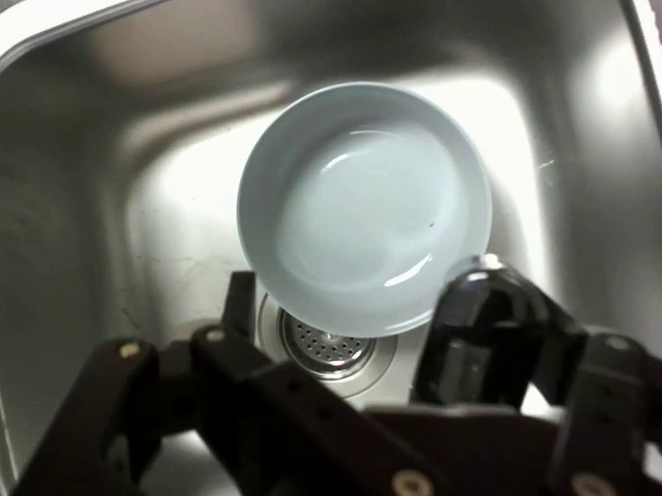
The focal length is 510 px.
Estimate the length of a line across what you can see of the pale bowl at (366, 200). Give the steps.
Real span ≈ 18.3 cm
Opposite edges: (282, 307), (439, 109)
Apparent span = sqrt((439 - 282)^2 + (307 - 109)^2) = 253 px
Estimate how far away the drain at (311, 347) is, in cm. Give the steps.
Real span ≈ 7.9 cm
Opposite edges: (279, 337), (366, 365)
Apparent span = sqrt((366 - 279)^2 + (365 - 337)^2) = 91 px
Depth = focal length * real span / apparent span = 510 * 7.9 / 91 = 44.3 cm
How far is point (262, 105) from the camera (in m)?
0.45
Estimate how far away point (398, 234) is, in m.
0.42
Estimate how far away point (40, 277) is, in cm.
39.6
